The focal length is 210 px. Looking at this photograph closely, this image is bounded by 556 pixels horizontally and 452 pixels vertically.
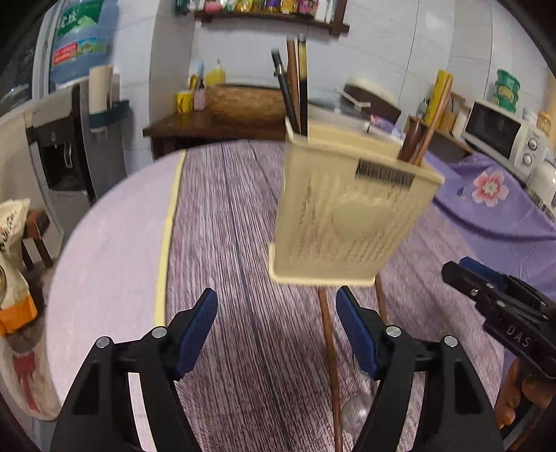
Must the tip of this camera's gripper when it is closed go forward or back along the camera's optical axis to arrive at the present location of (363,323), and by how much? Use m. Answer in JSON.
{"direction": "back", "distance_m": 0.050}

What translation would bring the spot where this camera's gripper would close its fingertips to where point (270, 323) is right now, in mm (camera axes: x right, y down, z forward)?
(-7, 51, 63)

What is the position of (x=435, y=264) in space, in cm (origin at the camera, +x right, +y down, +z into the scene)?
(26.8, 5.3, 28.9)

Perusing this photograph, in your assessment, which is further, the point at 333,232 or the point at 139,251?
the point at 139,251

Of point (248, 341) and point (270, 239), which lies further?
point (270, 239)

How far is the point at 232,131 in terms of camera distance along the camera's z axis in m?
0.661

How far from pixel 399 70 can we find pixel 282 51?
0.664 metres

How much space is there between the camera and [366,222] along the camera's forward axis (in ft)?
0.565

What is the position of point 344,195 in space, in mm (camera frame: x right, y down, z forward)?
(51, -29, 154)

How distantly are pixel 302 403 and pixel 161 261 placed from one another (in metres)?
0.211

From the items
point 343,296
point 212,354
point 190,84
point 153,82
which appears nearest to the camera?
point 343,296

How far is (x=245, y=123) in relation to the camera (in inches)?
27.59

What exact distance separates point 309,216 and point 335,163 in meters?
0.049

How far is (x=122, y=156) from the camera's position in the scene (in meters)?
0.729

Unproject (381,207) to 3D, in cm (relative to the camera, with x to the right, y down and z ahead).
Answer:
(8.5, -2.2, 16.1)

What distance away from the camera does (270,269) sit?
238 mm

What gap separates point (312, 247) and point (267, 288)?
69mm

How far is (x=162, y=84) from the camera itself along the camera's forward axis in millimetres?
645

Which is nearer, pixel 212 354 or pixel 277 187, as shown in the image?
pixel 212 354

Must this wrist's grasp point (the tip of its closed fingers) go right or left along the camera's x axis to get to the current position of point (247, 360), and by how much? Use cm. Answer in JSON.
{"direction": "left", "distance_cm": 2.6}

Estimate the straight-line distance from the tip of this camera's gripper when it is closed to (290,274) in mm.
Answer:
96

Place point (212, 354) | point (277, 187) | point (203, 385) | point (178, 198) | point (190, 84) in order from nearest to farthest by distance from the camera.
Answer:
1. point (203, 385)
2. point (212, 354)
3. point (178, 198)
4. point (277, 187)
5. point (190, 84)

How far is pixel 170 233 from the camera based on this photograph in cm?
25.8

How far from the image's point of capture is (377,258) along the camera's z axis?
21.1 centimetres

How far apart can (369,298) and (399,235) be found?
0.086m

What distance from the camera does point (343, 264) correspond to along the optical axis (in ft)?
0.708

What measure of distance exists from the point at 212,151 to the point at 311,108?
437mm
